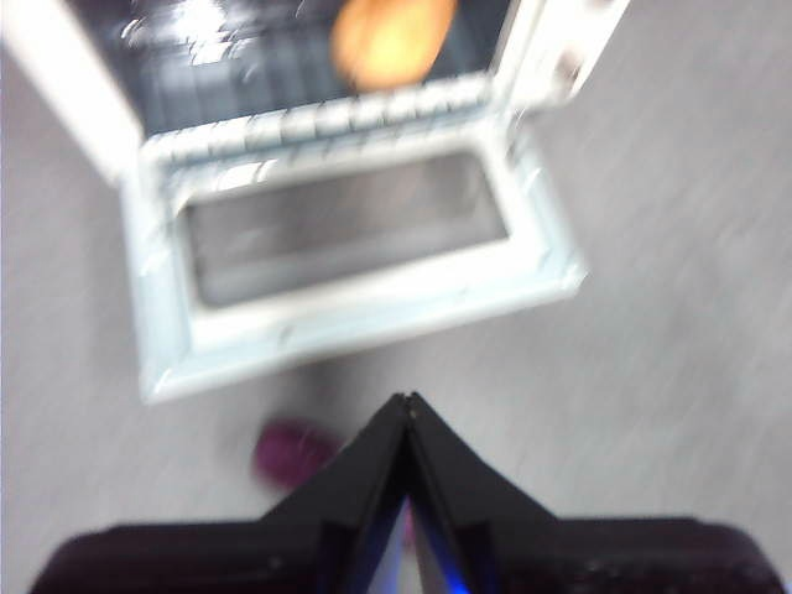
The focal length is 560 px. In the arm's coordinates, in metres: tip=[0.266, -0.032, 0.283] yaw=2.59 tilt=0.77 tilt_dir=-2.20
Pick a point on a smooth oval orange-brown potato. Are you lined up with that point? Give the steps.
Smooth oval orange-brown potato: pixel (386, 42)
Where the gripper would land, going straight down: (377, 507)
Gap right in the image ≈ -0.002 m
Gap up in the image ≈ 0.272 m
Image right, in the arm's axes = (cos(yaw), sin(yaw)) = (cos(2.59), sin(2.59)) = (-0.852, 0.524)
Image up, in the arm's axes = (-sin(yaw), cos(yaw)) = (-0.524, -0.852)
Move = gap right * image right + gap up * image up = -0.002 * (-0.852, 0.524) + 0.272 * (-0.524, -0.852) = (-0.141, -0.233) m
Goal = tip + move = (0.266, -0.032) + (-0.141, -0.233) = (0.125, -0.265) m
Distance to move = sqrt((-0.141)^2 + (-0.233)^2) = 0.272 m
Lined up (within 0.02 m)? 0.272 >= 0.02, so no
